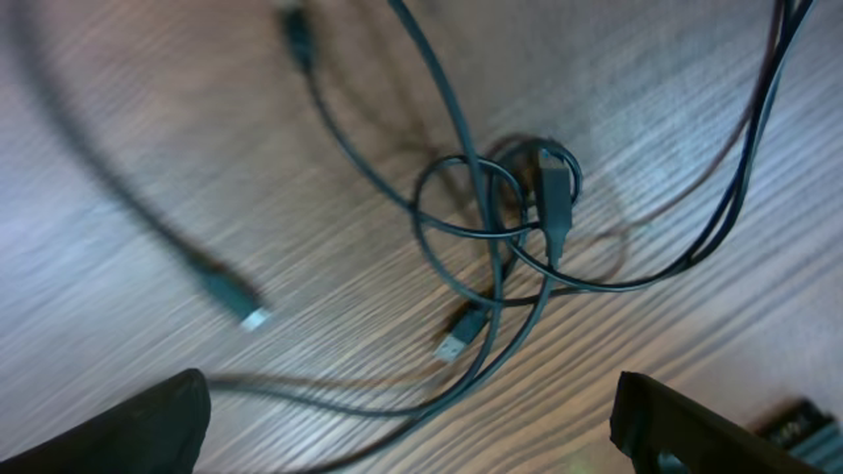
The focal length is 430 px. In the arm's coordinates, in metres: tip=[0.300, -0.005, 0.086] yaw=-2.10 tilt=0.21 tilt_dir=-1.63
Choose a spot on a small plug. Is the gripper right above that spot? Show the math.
Small plug: at (469, 324)
Going straight down, the gripper lands at: (374, 243)
Offset right in the picture ≈ 0.045 m
Offset up in the picture ≈ -0.045 m
Picture right, in the arm's axes = (cos(yaw), sin(yaw)) = (cos(-2.10), sin(-2.10)) = (-0.505, -0.863)
Picture up, in the arm's axes = (-sin(yaw), cos(yaw)) = (0.863, -0.505)
Move = offset right * picture right + offset up * picture up = 0.045 * (-0.505, -0.863) + (-0.045) * (0.863, -0.505) = (-0.062, -0.016) m
New position = tip + move = (0.300, -0.005) + (-0.062, -0.016) = (0.238, -0.021) m
Length of the move = sqrt((-0.062)^2 + (-0.016)^2) = 0.064 m
Lined up (within 0.02 m)? 0.064 >= 0.02, so no
